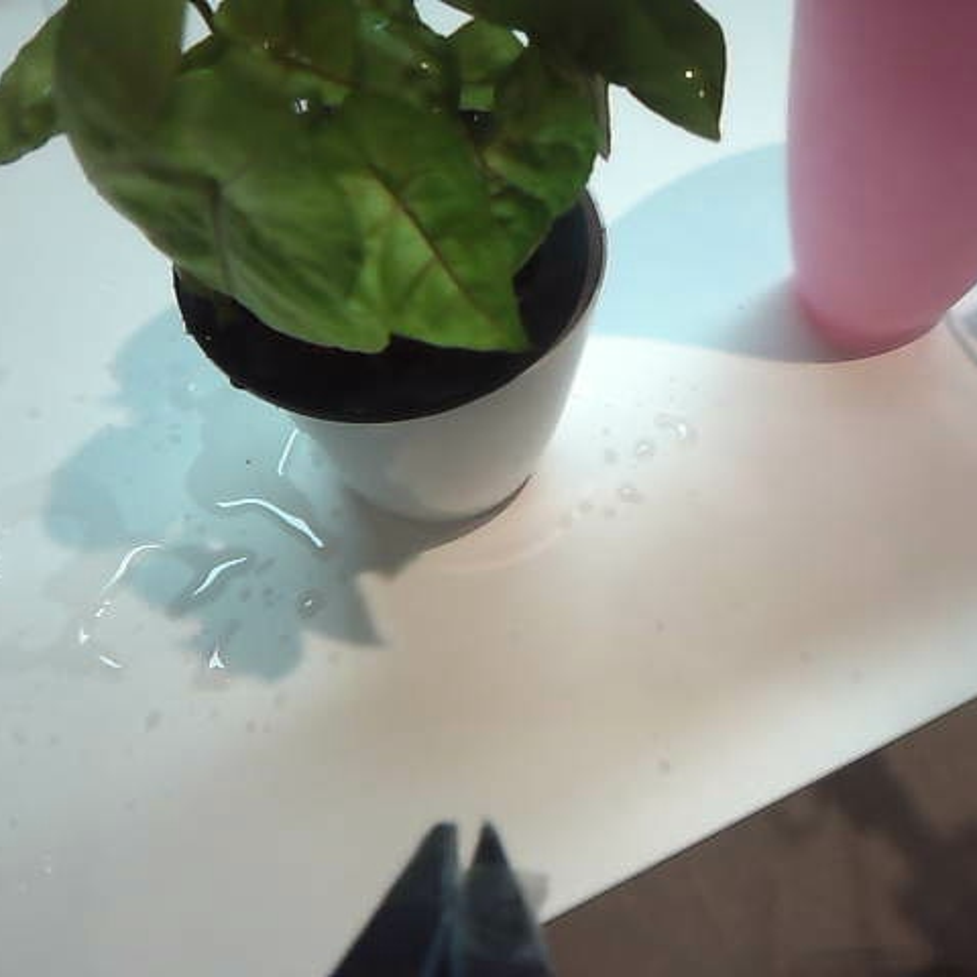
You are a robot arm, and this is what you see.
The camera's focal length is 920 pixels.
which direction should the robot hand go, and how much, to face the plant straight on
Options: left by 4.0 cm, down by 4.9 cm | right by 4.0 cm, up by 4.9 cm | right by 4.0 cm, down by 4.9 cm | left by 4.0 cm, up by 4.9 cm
left by 4.0 cm, up by 4.9 cm
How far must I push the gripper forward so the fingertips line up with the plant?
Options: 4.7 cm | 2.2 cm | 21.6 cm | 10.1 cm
10.1 cm
